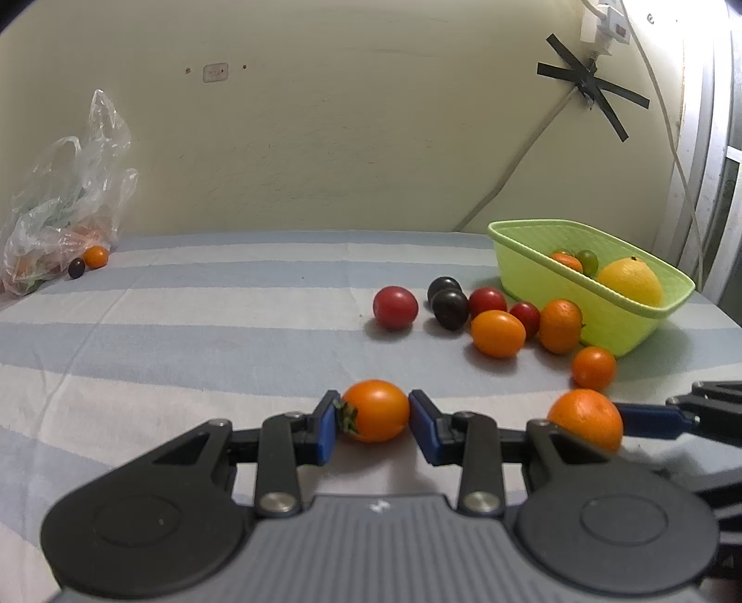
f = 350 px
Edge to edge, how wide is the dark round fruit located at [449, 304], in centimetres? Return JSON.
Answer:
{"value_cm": 2.5}
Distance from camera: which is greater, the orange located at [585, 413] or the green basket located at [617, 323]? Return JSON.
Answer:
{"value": "green basket"}
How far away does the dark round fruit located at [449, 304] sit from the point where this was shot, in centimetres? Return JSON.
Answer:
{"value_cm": 23.2}
